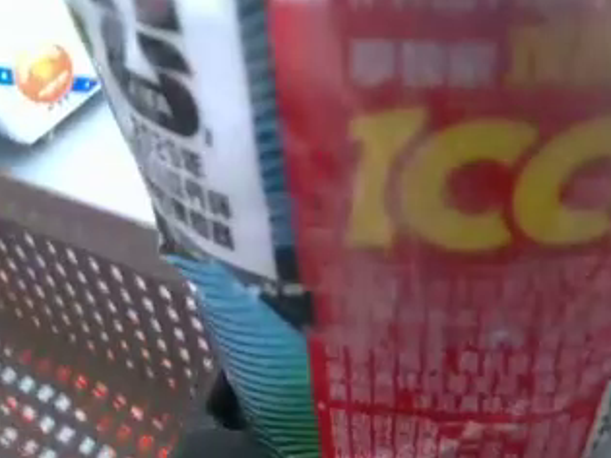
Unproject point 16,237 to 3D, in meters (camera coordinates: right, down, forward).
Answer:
(-0.109, 0.004, 0.251)

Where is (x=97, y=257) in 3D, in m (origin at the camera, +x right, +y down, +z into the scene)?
(-0.072, 0.010, 0.230)

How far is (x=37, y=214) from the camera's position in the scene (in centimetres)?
24.6

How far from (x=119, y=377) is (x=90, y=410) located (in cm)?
1.7

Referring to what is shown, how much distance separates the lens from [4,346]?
29.4 cm

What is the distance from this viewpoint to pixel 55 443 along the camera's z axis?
0.852ft

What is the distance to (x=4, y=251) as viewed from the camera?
261 millimetres

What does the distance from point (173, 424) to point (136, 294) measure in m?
0.06

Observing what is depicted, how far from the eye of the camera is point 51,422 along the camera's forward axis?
0.27 metres

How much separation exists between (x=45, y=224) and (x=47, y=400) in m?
0.08

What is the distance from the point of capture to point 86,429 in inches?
10.29

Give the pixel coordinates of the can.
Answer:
(511, 228)

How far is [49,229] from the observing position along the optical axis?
24.0cm

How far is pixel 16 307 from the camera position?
0.29 m
